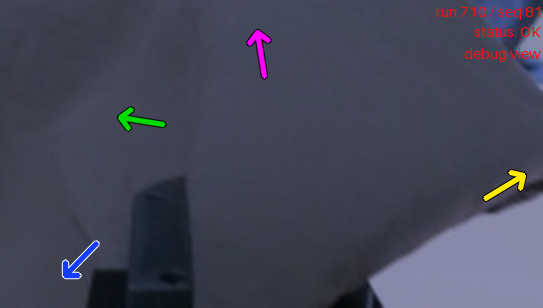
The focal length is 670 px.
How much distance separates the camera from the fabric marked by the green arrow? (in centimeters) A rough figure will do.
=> 17 cm
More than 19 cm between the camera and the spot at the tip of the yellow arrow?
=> no
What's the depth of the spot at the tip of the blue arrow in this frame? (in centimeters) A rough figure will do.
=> 16 cm
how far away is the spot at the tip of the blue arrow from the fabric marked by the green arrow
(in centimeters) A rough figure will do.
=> 4 cm
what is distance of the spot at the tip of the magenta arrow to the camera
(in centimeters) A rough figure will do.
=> 12 cm
